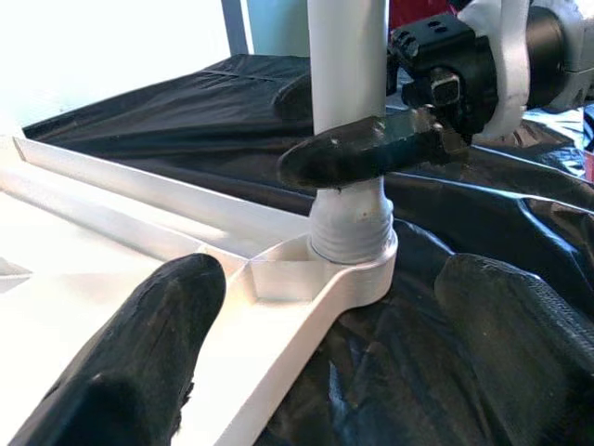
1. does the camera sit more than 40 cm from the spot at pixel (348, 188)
No.
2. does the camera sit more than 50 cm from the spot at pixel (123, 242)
No.
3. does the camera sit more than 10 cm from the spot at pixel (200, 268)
No.
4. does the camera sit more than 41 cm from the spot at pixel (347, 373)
No.
